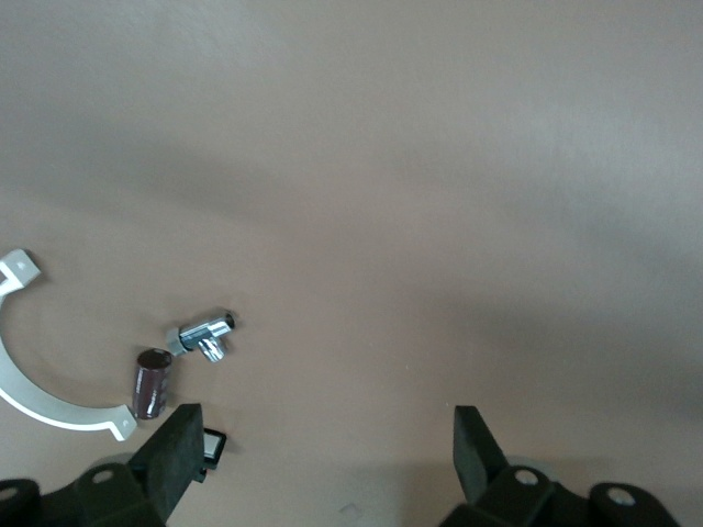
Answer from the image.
The estimated depth of point [625, 494] from the camera is 0.094m.
Point [313, 63] appears at a camera distance of 0.302m.
Of the pair point [439, 89] and point [535, 504], the one farther out is point [439, 89].
